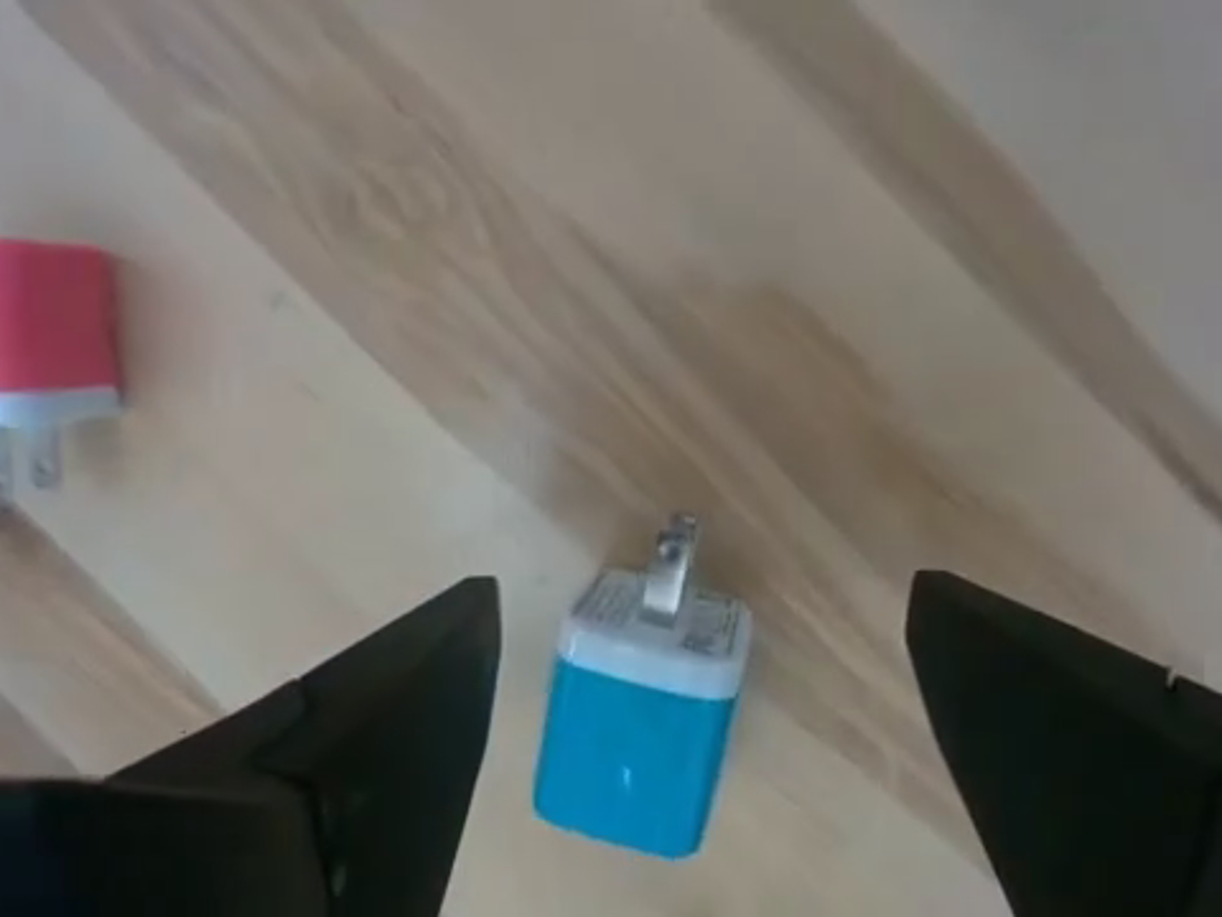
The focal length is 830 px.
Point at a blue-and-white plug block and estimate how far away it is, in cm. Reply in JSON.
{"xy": [640, 714], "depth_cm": 15.2}
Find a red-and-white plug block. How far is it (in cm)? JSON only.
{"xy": [6, 332], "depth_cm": 15.8}
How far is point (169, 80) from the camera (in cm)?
17.2
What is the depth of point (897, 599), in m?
0.173
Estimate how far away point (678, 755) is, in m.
0.153
